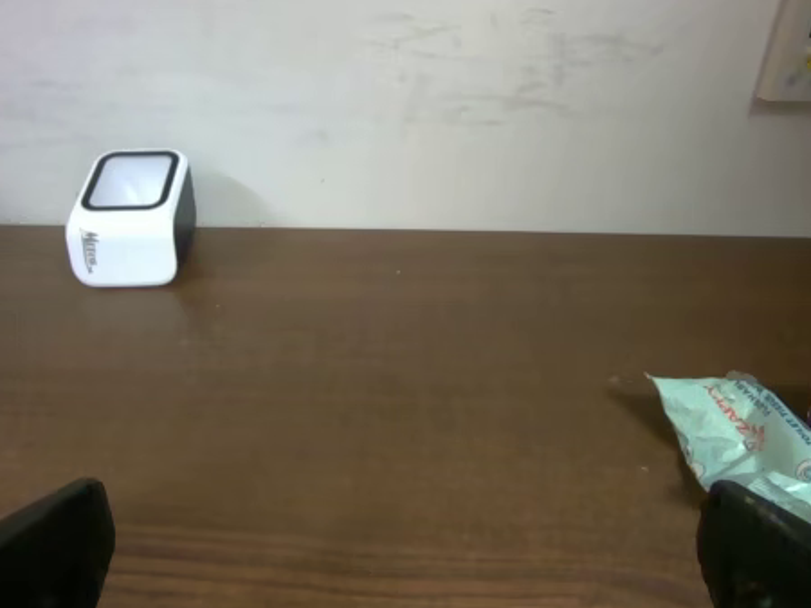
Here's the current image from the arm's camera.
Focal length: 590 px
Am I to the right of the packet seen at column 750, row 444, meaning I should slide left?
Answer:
No.
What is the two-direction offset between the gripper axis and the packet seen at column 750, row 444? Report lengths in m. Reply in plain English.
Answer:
Move 0.179 metres right and 0.121 metres down.
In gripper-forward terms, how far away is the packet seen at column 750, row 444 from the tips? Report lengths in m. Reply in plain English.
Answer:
0.169 metres or so.
